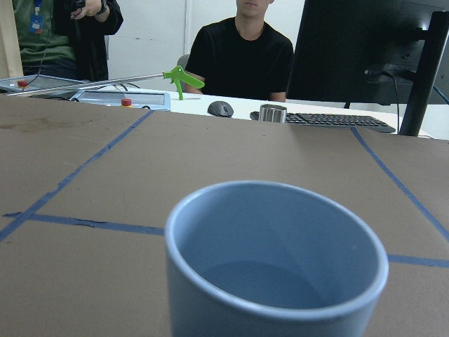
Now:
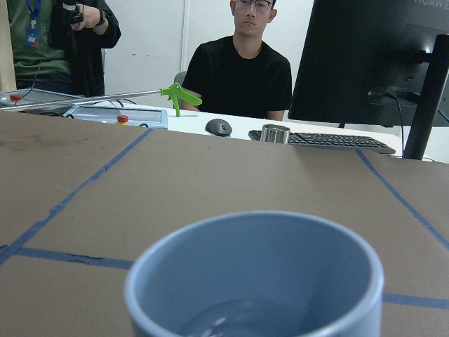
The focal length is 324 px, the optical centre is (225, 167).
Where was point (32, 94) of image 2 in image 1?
[39, 80]
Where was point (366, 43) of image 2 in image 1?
[362, 22]
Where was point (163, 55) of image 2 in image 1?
[166, 38]
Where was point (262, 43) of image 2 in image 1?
[264, 24]
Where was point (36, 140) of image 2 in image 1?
[43, 122]
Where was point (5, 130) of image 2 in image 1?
[15, 114]
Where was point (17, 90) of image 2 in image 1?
[24, 77]
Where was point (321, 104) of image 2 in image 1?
[318, 83]
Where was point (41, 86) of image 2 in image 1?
[46, 72]
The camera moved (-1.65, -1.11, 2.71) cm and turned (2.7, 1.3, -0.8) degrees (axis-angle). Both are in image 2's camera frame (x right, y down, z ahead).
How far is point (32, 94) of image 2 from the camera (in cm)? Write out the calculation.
Same point in image 1: (39, 80)
Lens distortion: small
With the camera's turn undone = (39, 80) rotated by (-2.7, -1.3, 0.8) degrees = (32, 93)
Parallax in y = 93 - 94 = -1 px, too small to triangulate
Depth: about 112.3 cm
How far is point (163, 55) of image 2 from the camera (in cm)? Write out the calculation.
Same point in image 1: (166, 38)
Lens distortion: small
With the camera's turn undone = (166, 38) rotated by (-2.7, -1.3, 0.8) degrees = (161, 54)
Parallax in x = 161 - 163 = -2 px, too small to triangulate
Depth: about 242.1 cm
